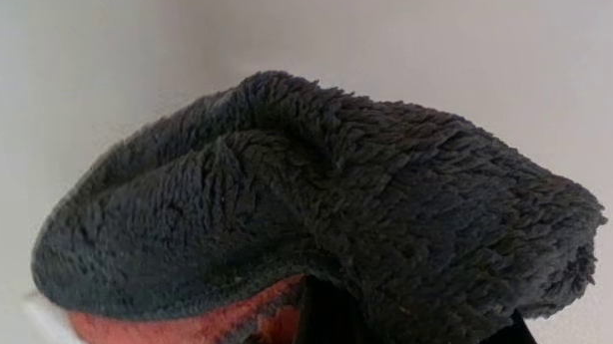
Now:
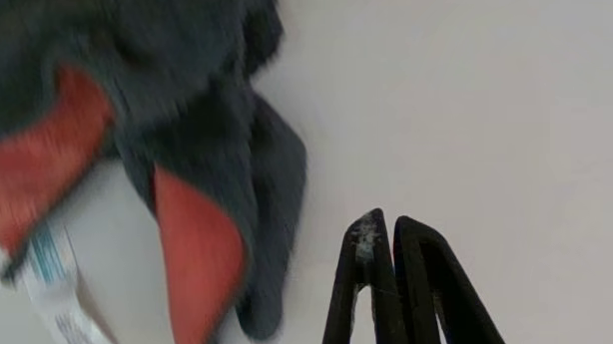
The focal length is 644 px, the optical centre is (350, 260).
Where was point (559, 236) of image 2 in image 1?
out of view
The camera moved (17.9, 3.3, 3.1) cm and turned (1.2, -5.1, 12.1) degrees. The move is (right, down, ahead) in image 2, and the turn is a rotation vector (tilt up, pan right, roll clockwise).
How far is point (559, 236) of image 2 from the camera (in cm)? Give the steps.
In image 1: out of view, so can't triangulate
Estimated depth ~ 26.9 cm
